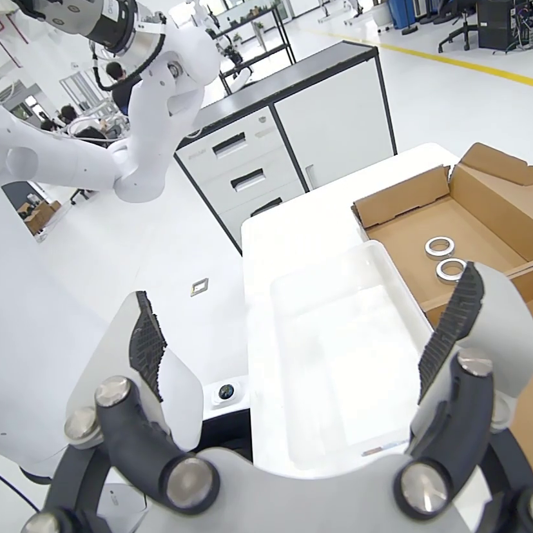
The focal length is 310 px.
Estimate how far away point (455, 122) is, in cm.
226.8
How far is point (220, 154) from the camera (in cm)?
105.9
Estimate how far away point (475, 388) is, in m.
0.070
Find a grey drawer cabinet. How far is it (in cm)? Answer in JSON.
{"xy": [273, 152], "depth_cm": 108.4}
